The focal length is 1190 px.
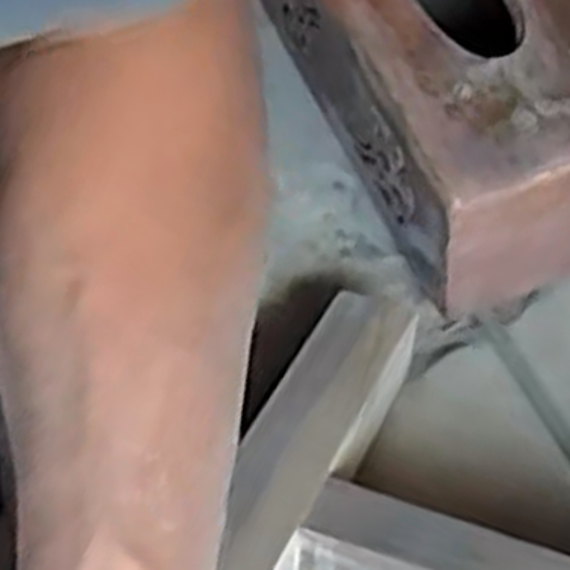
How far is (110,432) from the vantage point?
30.9 centimetres

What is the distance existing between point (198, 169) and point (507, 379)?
0.295 metres

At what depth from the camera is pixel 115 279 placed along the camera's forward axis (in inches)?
12.32

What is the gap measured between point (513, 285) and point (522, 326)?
0.022 metres

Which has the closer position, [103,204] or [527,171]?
[103,204]

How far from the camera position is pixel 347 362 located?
54.9 centimetres

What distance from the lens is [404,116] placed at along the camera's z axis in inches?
21.91

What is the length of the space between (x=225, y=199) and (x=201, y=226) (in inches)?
0.45

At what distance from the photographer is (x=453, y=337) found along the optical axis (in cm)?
60.2

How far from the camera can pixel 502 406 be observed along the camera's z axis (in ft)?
1.862

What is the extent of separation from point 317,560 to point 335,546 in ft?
0.044

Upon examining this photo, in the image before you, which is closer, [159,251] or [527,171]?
[159,251]

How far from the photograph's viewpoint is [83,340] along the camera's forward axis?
311 millimetres

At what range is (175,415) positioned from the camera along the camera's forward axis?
0.318 metres

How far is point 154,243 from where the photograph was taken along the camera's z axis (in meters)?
0.317

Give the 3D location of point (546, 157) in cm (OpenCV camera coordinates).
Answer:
(11.6, -5.7, 52.4)

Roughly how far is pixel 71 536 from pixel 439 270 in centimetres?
30.3

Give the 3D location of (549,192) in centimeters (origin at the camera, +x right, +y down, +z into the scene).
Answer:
(12.2, -4.3, 54.4)

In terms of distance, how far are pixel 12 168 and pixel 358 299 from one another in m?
0.271

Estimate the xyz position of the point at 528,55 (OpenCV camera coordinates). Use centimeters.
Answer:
(11.4, -10.8, 55.8)

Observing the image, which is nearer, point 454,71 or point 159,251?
point 159,251
